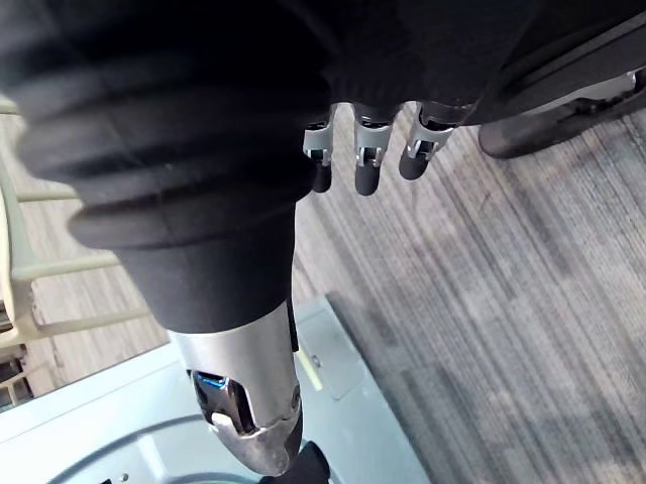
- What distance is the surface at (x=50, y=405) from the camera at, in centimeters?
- 30.1 cm
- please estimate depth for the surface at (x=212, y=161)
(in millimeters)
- 52 mm
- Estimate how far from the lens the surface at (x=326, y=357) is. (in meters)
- 0.544 m
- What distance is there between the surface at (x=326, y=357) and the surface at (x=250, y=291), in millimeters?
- 512 mm
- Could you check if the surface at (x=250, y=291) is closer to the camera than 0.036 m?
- No
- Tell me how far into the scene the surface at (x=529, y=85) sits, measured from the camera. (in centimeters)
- 14.7 cm
